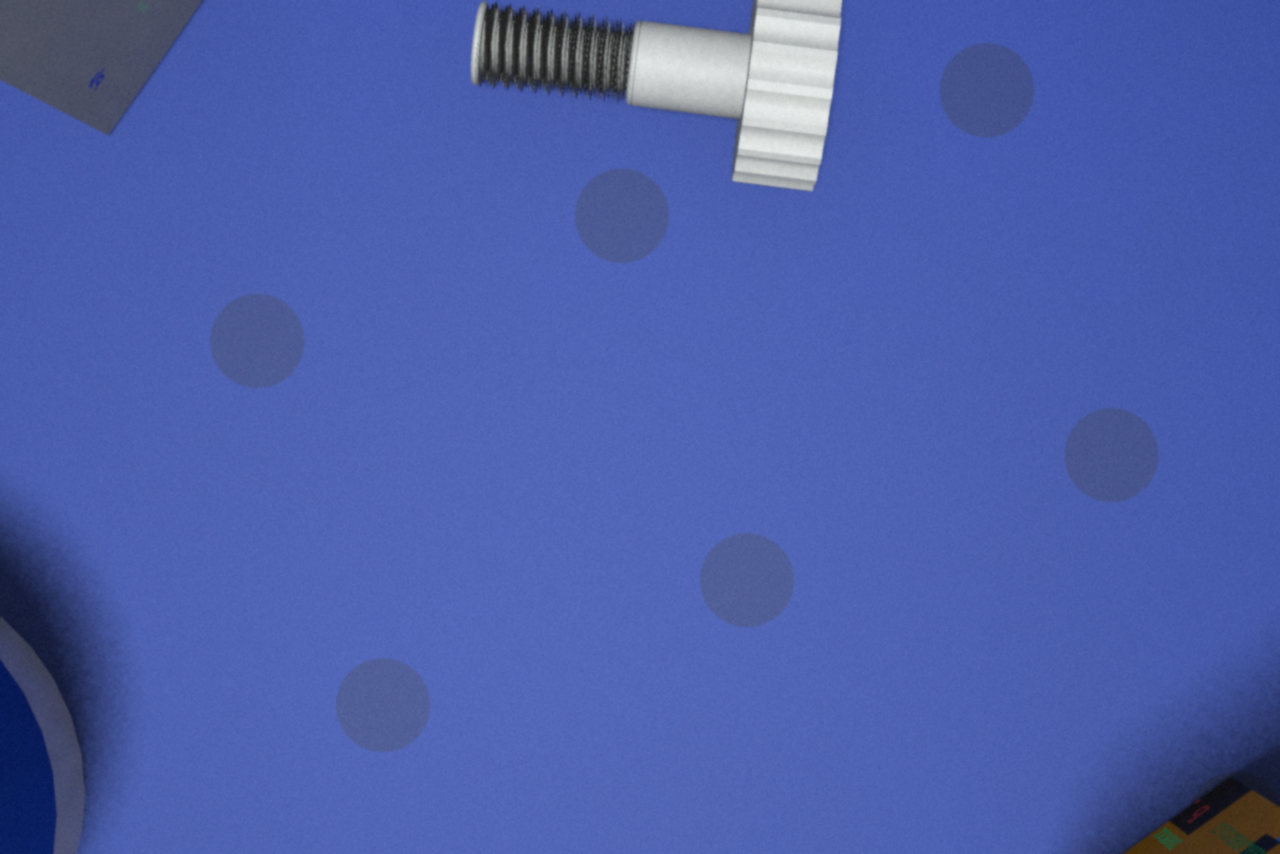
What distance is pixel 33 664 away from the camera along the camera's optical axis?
30.1cm

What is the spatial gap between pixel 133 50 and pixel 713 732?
0.414 ft

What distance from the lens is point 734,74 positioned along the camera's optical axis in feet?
0.932

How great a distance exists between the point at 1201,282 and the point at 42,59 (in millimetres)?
163

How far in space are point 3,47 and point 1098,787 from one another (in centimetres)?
18.1

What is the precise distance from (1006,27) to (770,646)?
0.314ft

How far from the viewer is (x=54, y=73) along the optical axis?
0.268 m

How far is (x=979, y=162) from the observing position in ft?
0.998

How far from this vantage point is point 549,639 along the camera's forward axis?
0.305 m

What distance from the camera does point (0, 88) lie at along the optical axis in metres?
0.304

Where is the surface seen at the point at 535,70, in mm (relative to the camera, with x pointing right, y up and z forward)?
(-14, 48, 286)

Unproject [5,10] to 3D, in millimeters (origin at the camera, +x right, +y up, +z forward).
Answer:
(-72, 48, 240)

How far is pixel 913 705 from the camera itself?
0.305 meters

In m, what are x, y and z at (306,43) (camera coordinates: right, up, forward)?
(-0.048, 0.055, 0.304)

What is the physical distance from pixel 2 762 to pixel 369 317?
80 mm

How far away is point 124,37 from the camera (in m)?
0.283

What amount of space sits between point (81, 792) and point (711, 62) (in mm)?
137

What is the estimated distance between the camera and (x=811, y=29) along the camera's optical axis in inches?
10.90
